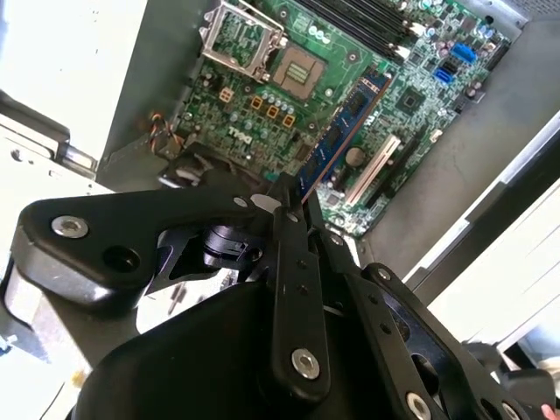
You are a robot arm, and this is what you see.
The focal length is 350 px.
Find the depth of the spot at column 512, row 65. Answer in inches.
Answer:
The depth is 11.8 in.
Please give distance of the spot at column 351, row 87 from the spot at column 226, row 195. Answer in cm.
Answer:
It's about 26.7 cm.
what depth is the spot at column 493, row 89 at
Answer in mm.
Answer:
Roughly 308 mm.
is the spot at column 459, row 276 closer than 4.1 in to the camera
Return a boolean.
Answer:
false
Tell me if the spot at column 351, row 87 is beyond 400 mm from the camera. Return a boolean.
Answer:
false
